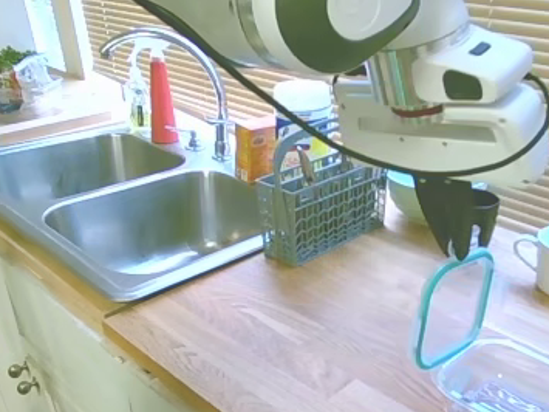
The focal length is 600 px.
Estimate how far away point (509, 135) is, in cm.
45.8
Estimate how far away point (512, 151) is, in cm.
46.7
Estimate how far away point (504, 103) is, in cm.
44.0
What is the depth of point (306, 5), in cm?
36.1
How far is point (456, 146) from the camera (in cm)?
49.9
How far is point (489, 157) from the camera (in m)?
0.48
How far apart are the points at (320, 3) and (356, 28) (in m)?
0.03
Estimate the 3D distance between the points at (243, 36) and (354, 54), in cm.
8.1
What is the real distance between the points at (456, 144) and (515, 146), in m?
0.05
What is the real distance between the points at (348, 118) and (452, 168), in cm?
11.2
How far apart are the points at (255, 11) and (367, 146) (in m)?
0.20
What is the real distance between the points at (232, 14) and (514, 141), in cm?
22.3
